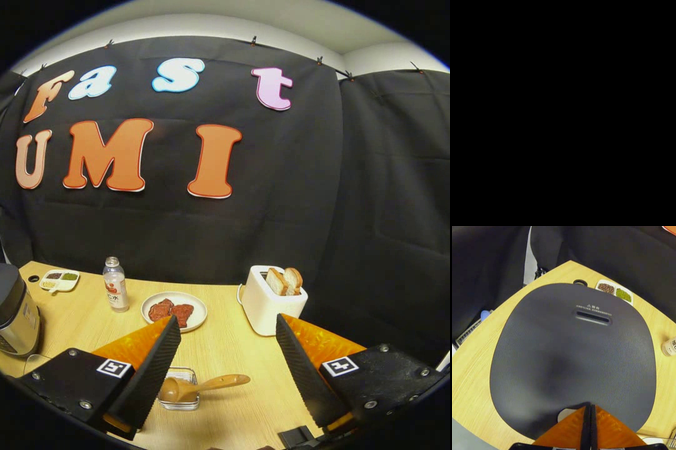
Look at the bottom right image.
<question>What's the range from the camera to the rice cooker at [571, 351] in meters?</question>
<answer>0.166</answer>
<question>Distance of point [499, 257] from the lens in meters?</question>
<answer>0.716</answer>
<question>Is point [645, 250] nearer than 0.3 m to the camera or not? (yes/no)</question>
<answer>no</answer>
<question>Under 0.4 m from the camera, point [567, 336]? (yes/no)</question>
<answer>yes</answer>
